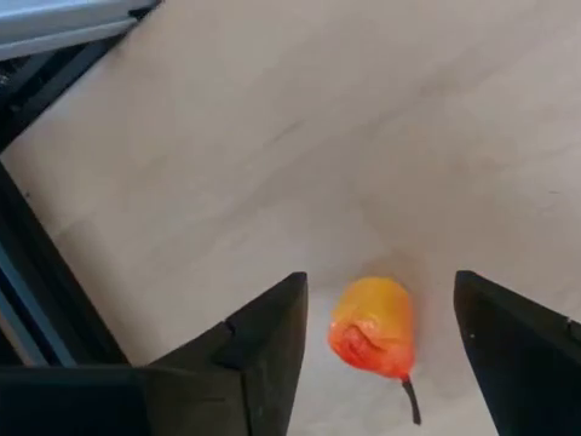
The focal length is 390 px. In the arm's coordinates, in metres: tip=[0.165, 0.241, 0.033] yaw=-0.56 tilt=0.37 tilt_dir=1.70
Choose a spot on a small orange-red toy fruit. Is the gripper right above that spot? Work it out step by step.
Small orange-red toy fruit: at (374, 323)
Spot straight below the gripper: (393, 264)
Offset right in the picture ≈ -0.003 m
Offset up in the picture ≈ -0.015 m
Picture right, in the arm's axes = (cos(yaw), sin(yaw)) = (cos(-0.56), sin(-0.56)) = (0.847, -0.531)
Picture up, in the arm's axes = (-sin(yaw), cos(yaw)) = (0.531, 0.847)
Move = offset right × picture right + offset up × picture up = -0.003 × (0.847, -0.531) + (-0.015) × (0.531, 0.847) = (-0.011, -0.011) m
New position = tip + move = (0.165, 0.241) + (-0.011, -0.011) = (0.154, 0.230) m
Distance to move = √((-0.011)² + (-0.011)²) = 0.016 m
Lined up (within 0.02 m)? 0.016 < 0.02, so yes
